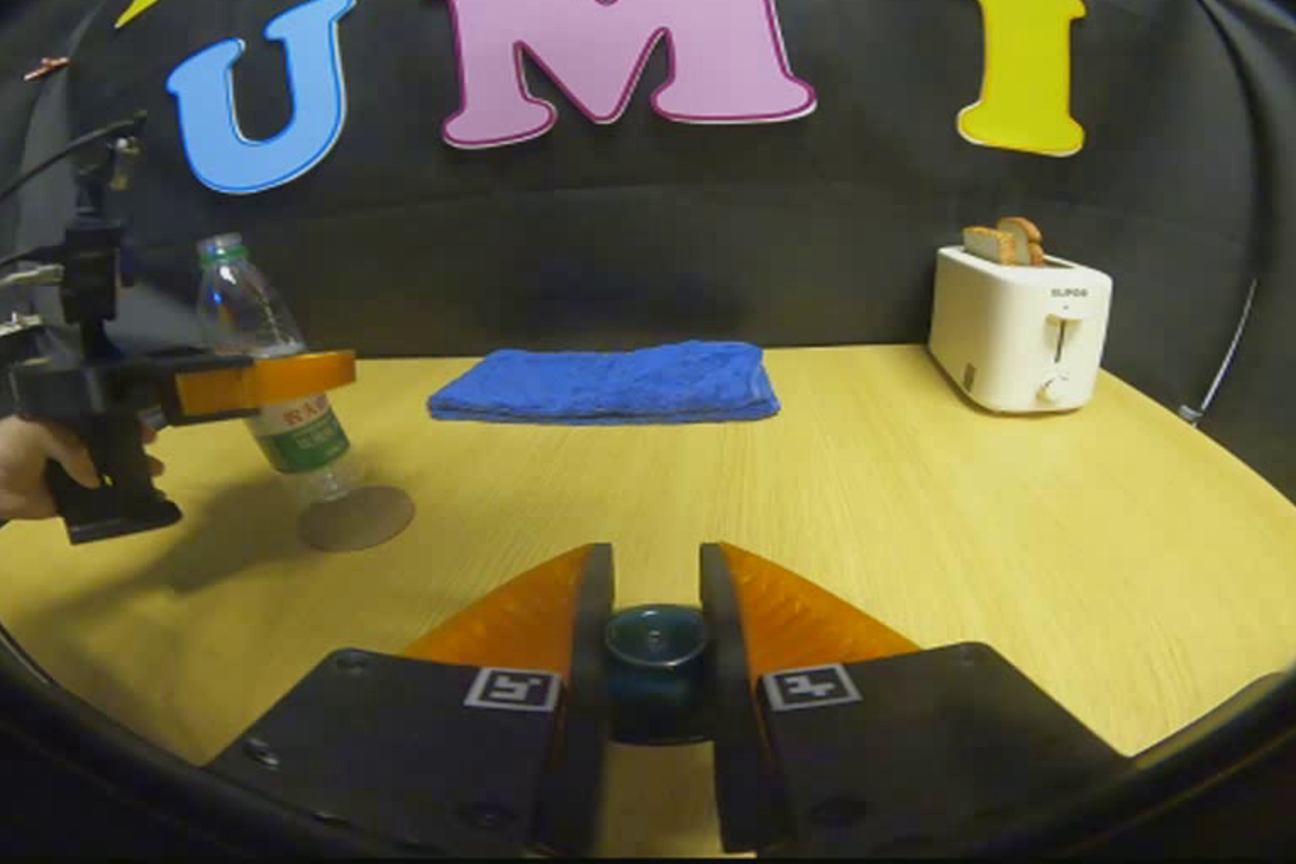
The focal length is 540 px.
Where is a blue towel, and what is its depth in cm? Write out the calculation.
Position in the image: (697, 380)
Edge pixels: (437, 392), (768, 378)
Size in pixels = sqrt((768 - 437)^2 + (392 - 378)^2) = 331 px
Actual size: about 35.5 cm
Depth = focal length * actual size / size in pixels = 540 * 35.5 / 331 = 57.9 cm
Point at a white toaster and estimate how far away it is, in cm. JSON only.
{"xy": [1022, 312], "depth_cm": 38.6}
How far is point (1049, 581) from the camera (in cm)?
23.0
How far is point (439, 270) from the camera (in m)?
0.626
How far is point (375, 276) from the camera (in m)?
0.632
